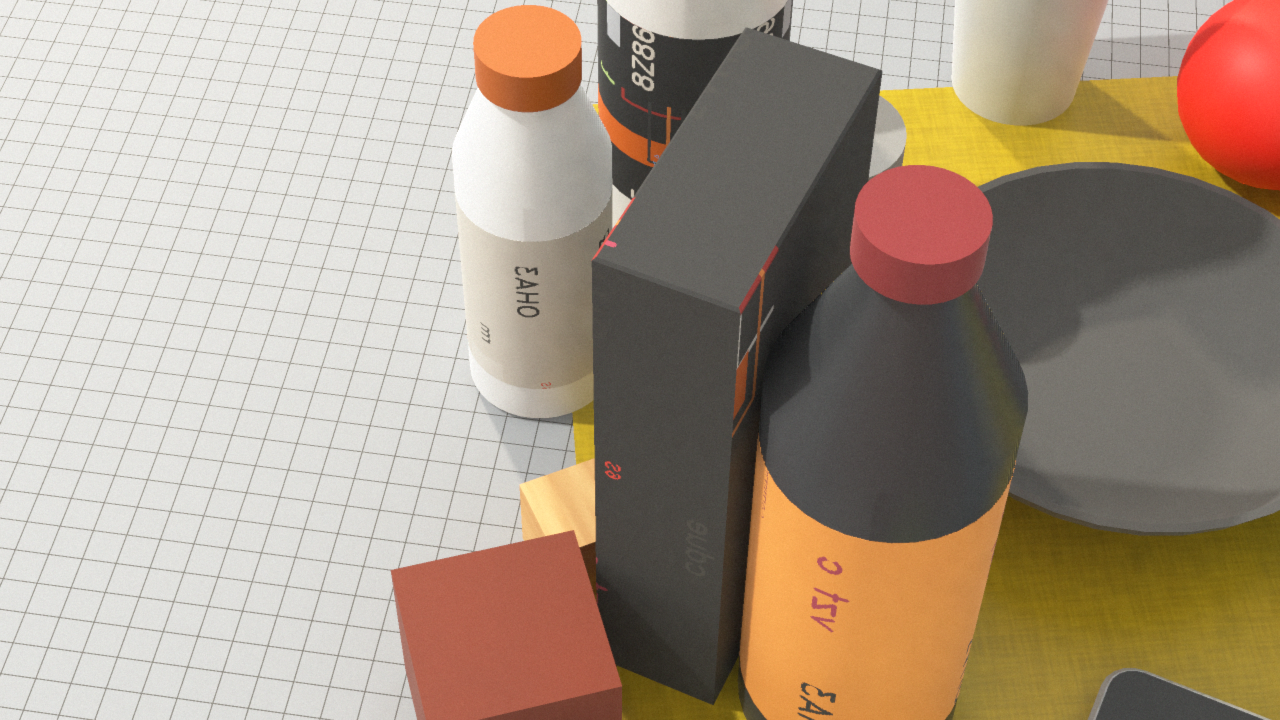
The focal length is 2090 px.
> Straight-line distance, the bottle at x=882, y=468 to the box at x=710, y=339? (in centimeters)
4.9 centimetres
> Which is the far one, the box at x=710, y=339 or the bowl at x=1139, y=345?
The bowl
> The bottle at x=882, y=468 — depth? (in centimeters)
47.9 centimetres
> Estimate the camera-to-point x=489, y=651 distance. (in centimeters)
55.4 centimetres
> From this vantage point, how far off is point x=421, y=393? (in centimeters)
67.9 centimetres
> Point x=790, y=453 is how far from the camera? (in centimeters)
49.2 centimetres
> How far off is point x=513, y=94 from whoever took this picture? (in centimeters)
57.4 centimetres
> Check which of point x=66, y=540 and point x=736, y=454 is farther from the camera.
Point x=66, y=540
